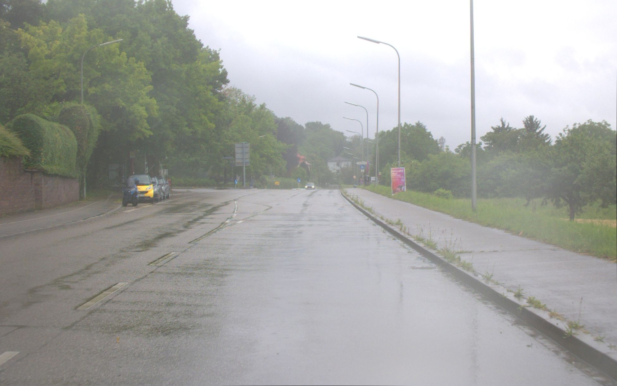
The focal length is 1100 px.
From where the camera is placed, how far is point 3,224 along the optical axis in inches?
1124

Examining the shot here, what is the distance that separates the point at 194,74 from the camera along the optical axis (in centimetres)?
7319

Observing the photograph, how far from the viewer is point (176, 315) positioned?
38.2ft

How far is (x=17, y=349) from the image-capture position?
30.6ft

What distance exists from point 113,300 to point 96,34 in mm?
50284

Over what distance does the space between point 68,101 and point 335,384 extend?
56538 millimetres

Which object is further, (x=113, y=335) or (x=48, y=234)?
(x=48, y=234)

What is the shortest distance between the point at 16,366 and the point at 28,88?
46.6 m

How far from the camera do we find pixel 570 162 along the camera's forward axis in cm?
7169

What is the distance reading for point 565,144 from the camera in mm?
73871

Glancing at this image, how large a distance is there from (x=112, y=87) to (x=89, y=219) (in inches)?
1239

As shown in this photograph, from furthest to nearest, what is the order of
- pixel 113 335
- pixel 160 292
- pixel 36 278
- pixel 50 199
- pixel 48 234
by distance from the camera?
pixel 50 199
pixel 48 234
pixel 36 278
pixel 160 292
pixel 113 335

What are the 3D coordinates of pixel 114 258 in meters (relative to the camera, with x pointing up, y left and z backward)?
(-1.22, 3.39, -19.46)

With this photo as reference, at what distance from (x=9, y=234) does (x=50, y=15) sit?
4875 centimetres

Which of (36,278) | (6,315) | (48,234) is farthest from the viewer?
(48,234)

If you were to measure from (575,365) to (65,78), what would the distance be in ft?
158

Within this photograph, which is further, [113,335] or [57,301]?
[57,301]

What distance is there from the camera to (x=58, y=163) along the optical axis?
43534mm

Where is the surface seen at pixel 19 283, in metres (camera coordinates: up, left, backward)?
(-1.27, 3.88, -14.89)

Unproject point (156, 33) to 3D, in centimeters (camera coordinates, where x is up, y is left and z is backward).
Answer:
(998, 968, -7126)

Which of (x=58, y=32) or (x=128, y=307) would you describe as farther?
(x=58, y=32)

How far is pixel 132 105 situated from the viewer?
64.5 m

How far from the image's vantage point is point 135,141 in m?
78.2
